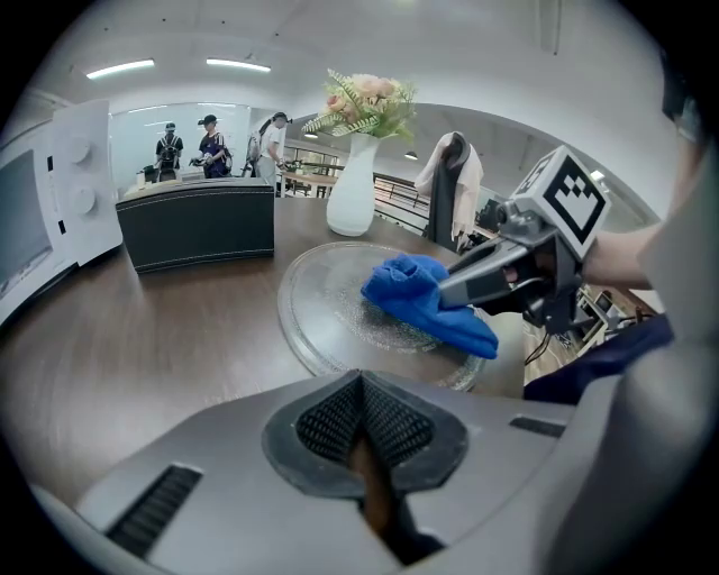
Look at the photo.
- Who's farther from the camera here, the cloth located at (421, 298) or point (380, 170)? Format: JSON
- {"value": "point (380, 170)"}
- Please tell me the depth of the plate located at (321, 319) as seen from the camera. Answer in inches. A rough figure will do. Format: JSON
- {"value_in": 6}
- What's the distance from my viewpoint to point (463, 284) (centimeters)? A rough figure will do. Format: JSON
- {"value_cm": 14}
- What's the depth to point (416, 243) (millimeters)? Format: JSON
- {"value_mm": 443}
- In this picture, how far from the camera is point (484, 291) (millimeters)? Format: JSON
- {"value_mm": 128}
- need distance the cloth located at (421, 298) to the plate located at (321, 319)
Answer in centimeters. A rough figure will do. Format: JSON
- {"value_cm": 9}
